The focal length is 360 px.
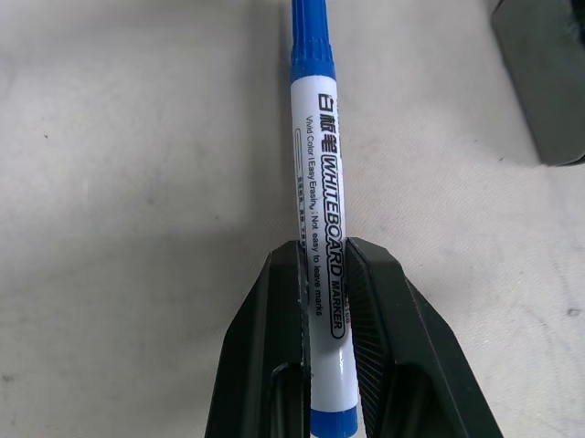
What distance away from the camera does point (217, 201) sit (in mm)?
106

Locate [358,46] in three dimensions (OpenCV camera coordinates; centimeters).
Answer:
(2.1, -5.9, 12.1)

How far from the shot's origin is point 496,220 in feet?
0.392

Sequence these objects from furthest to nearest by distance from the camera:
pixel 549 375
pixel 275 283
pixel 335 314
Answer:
pixel 549 375 → pixel 335 314 → pixel 275 283

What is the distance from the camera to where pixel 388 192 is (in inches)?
4.53

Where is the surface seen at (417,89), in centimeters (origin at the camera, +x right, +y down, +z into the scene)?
(4.1, -4.5, 12.2)

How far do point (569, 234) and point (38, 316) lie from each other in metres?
0.166

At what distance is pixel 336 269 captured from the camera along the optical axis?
0.093 metres

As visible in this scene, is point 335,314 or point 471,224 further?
point 471,224

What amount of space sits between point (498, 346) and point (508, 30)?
0.108m

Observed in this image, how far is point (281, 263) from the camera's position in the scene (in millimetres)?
79

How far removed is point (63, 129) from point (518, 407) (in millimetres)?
163

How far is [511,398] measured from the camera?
11.2 centimetres

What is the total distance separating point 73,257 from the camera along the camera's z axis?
101 millimetres

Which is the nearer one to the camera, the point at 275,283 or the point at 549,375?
the point at 275,283

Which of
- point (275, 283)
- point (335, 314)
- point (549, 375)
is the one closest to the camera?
point (275, 283)

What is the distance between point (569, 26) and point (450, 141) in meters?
0.045

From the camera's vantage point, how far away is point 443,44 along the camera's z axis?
0.127m

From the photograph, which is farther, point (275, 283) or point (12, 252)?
point (12, 252)

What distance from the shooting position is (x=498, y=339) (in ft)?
0.373

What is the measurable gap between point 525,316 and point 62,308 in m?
0.139

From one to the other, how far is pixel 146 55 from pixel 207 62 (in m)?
0.019

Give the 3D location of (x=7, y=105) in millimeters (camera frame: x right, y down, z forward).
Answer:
(-87, -35, 107)
